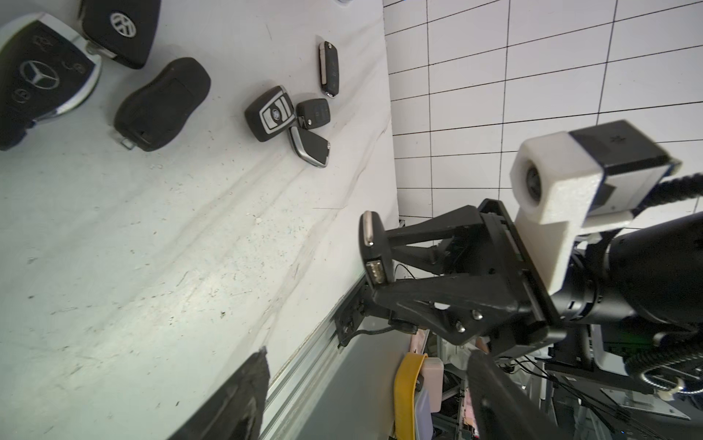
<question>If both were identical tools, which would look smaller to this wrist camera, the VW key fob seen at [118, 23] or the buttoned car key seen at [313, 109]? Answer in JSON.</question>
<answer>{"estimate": "the buttoned car key"}</answer>
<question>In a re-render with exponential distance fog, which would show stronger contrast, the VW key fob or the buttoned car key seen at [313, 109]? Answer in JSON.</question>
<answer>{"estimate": "the VW key fob"}</answer>
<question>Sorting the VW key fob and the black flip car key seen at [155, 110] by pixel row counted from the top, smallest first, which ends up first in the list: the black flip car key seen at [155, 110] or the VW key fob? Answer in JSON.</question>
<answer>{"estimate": "the VW key fob"}</answer>
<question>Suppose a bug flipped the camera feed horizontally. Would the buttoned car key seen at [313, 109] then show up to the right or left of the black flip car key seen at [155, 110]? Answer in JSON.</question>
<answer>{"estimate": "left"}</answer>
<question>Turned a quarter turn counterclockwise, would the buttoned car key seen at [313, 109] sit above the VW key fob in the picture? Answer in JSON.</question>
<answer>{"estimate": "yes"}</answer>
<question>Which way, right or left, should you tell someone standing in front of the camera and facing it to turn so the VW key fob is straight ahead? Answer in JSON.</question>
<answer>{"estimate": "right"}</answer>
